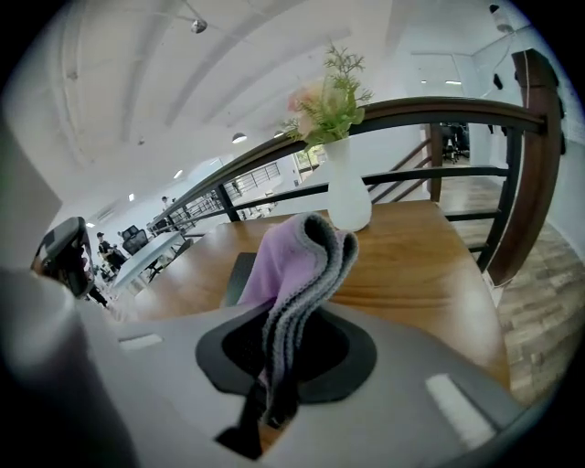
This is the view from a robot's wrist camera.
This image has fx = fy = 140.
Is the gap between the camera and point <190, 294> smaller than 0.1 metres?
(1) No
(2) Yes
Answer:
1
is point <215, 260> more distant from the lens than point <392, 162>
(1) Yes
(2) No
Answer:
2
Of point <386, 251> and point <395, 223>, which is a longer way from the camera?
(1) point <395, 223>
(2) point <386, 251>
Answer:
1
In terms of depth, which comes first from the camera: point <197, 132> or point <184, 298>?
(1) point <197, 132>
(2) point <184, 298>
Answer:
2
